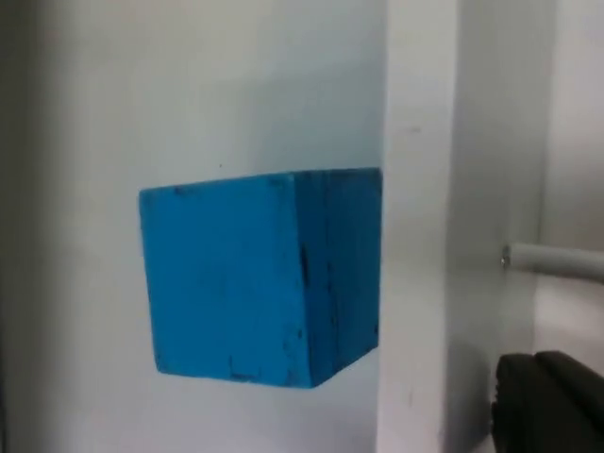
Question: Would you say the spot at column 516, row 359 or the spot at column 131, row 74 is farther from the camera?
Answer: the spot at column 131, row 74

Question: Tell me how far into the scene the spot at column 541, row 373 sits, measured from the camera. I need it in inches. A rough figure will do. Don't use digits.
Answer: four inches

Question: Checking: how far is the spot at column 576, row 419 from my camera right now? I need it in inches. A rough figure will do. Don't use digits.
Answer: four inches

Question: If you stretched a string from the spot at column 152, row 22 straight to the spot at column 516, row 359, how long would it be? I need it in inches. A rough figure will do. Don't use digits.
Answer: seven inches

